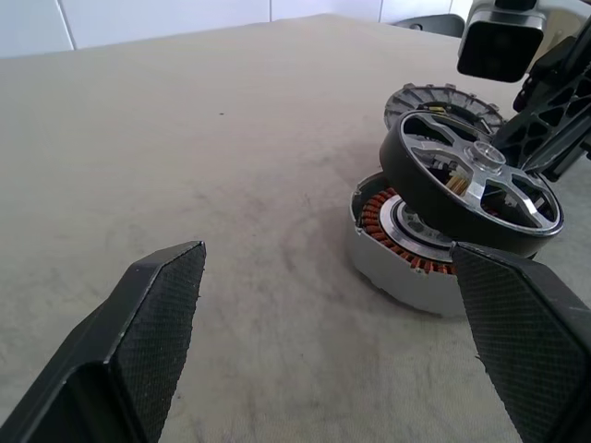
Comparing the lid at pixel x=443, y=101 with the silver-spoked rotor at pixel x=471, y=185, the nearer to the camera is the silver-spoked rotor.
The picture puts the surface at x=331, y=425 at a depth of 11.4 centimeters.
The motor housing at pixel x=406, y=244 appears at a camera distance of 14.9 centimeters.
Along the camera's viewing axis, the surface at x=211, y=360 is 12.9 centimeters out.
